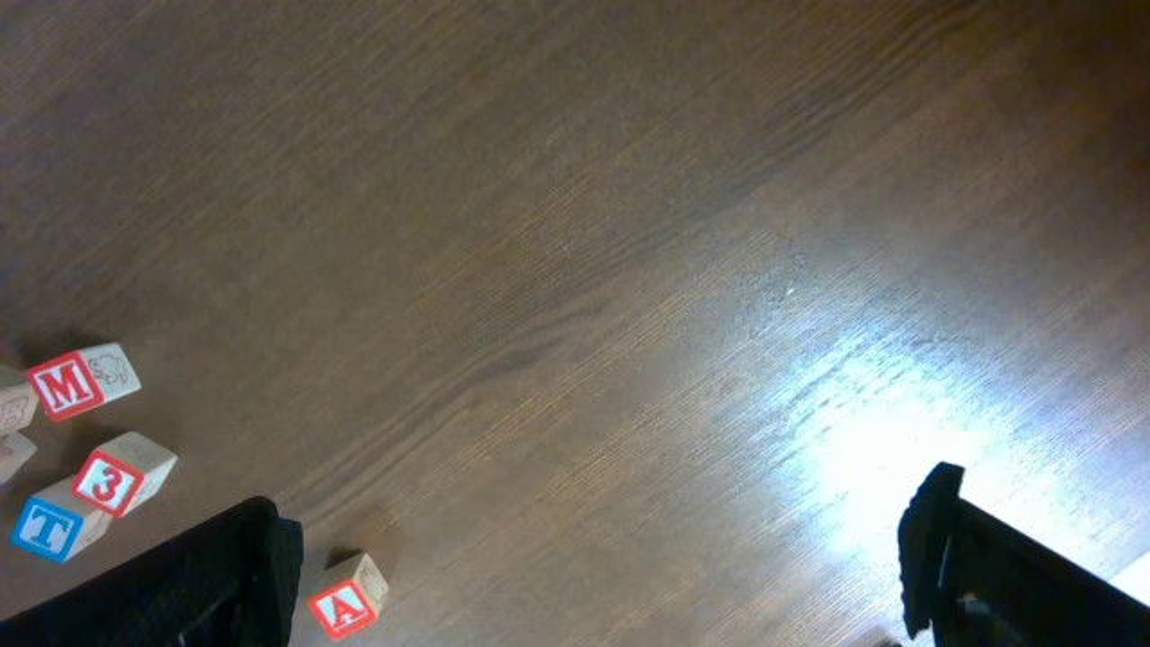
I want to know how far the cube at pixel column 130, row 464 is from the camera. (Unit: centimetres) approximately 31 centimetres
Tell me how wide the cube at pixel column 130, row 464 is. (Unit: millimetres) approximately 38 millimetres
